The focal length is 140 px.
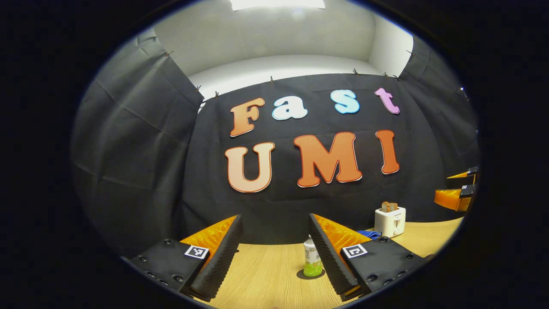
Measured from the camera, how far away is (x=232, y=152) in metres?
0.823

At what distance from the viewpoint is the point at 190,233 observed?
0.681m

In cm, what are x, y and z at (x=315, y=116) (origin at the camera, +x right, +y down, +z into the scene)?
(26.4, -28.7, 79.5)

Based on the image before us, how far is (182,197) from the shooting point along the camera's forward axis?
2.482 ft

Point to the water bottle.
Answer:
[312,257]

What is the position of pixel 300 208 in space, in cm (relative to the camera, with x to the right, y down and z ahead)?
(13.6, 30.0, 64.4)

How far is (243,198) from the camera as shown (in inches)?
28.29

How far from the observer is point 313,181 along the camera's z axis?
0.658m

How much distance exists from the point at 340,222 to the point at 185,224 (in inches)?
38.70

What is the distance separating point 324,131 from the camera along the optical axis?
73.9 centimetres

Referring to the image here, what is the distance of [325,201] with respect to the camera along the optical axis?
630mm

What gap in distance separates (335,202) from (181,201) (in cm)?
96.6

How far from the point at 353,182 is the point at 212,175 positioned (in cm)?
83.3

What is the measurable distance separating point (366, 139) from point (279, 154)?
1.771 feet

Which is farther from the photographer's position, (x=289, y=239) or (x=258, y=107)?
(x=258, y=107)

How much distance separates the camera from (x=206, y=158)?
2.791ft

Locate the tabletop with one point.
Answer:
(266, 274)
